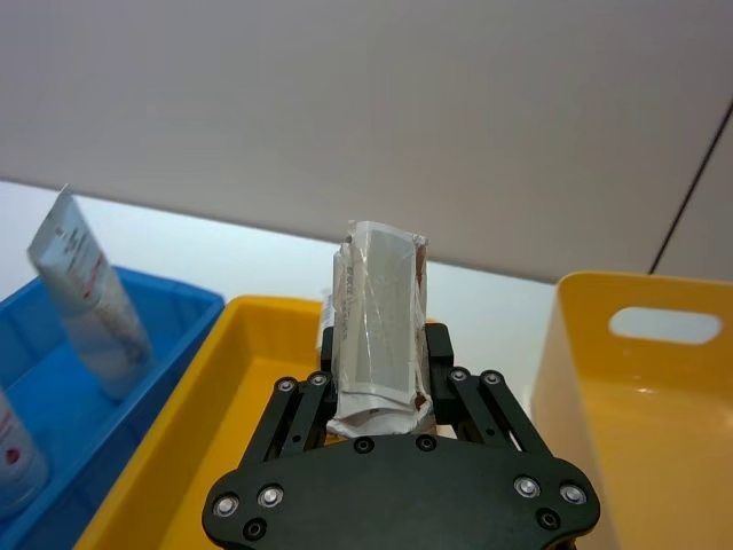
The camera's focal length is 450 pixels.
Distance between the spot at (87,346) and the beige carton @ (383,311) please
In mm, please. Approx. 274mm
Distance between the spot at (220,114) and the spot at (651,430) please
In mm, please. Approx. 522mm
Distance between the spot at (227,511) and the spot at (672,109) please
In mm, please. Approx. 459mm
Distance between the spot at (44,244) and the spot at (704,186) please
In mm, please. Approx. 533mm
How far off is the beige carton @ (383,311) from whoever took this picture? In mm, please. Approx. 151mm
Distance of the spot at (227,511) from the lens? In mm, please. Approx. 103mm
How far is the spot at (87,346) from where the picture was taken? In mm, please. Approx. 324mm
